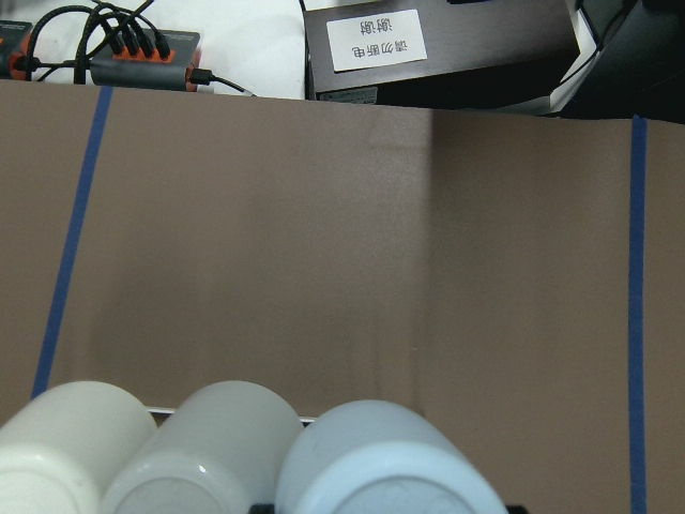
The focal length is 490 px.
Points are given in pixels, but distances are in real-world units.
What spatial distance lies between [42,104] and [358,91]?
24.9cm

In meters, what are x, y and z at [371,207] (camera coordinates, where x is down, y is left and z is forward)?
(-0.035, -0.020, 0.358)

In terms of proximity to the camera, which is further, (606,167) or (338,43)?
(338,43)

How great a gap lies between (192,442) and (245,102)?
0.881ft

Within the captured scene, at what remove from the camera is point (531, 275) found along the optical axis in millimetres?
345

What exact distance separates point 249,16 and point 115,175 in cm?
24.5

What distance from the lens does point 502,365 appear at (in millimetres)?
333

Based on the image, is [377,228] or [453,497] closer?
[453,497]

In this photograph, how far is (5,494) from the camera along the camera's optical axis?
173mm

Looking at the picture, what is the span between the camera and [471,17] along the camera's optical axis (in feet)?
1.40

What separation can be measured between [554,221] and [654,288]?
0.08 m

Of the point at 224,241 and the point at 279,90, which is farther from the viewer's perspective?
the point at 279,90

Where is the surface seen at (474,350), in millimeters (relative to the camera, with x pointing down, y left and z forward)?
(65, -89, 336)

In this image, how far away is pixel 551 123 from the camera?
36.8cm

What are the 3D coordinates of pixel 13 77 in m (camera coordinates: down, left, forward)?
(-0.171, 0.319, 0.475)

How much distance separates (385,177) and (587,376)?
194 mm

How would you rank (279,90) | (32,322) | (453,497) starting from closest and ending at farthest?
(453,497) → (32,322) → (279,90)

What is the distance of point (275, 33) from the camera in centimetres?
50.5

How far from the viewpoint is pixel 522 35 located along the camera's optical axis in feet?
1.39

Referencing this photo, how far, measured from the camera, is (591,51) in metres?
0.49

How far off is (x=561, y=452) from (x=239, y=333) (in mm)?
227

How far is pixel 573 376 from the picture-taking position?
1.085ft

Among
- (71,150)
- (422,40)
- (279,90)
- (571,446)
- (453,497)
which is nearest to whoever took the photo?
(453,497)
